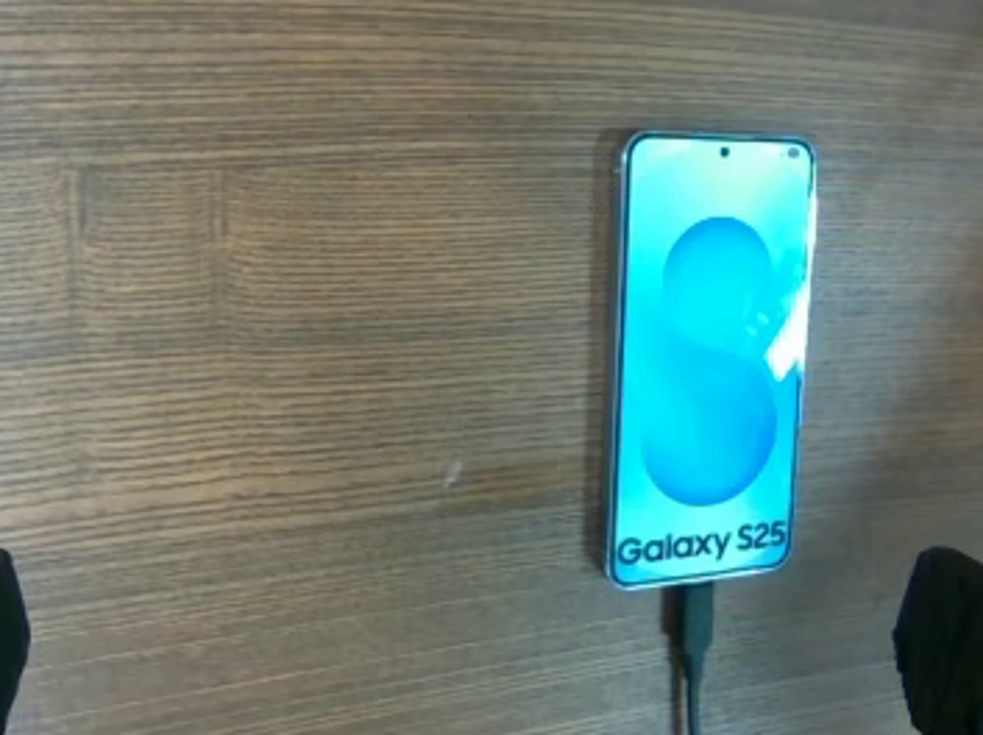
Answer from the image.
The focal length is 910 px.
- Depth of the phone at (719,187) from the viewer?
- ~28.7 centimetres
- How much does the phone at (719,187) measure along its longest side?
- ~14.6 centimetres
